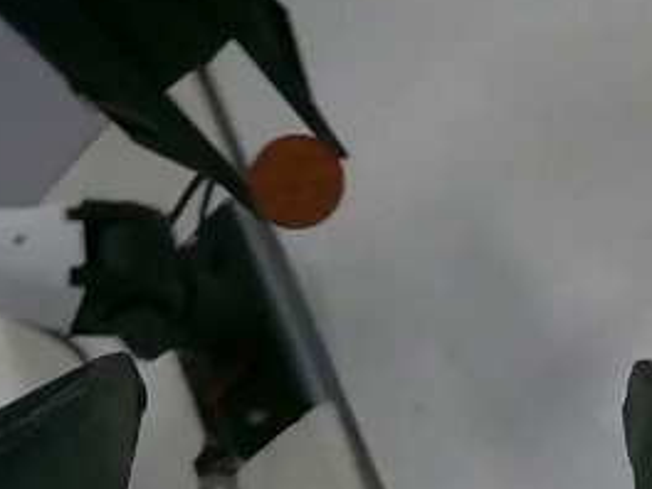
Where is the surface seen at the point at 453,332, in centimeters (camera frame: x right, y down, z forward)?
(7.9, 5.4, 59.4)

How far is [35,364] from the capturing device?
91.1 centimetres

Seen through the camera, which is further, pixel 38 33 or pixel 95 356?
pixel 95 356

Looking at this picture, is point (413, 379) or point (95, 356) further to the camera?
point (95, 356)

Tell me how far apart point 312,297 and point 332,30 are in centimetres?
21.9

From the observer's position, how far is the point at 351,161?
703 mm

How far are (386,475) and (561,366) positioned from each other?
13.5cm

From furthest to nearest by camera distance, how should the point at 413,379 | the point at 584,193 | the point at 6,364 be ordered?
the point at 6,364 → the point at 413,379 → the point at 584,193

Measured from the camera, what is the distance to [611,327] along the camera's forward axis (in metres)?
0.519

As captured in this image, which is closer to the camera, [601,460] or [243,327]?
[601,460]

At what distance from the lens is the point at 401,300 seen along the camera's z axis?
63.0 cm

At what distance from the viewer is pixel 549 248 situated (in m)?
0.562

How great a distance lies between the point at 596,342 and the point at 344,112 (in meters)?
0.288

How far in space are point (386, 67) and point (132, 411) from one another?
1.911 ft

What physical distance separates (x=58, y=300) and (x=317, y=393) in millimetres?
176

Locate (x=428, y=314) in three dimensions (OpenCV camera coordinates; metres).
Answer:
(0.065, 0.045, 0.611)

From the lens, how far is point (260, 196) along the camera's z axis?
12.33 inches

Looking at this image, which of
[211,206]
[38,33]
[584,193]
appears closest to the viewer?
[38,33]

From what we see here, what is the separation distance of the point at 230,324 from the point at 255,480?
0.109 meters

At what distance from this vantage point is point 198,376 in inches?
29.55

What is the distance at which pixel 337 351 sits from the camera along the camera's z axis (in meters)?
0.656

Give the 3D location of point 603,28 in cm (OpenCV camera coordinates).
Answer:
(17.0, -13.2, 58.2)

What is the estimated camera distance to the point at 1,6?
11.71 inches
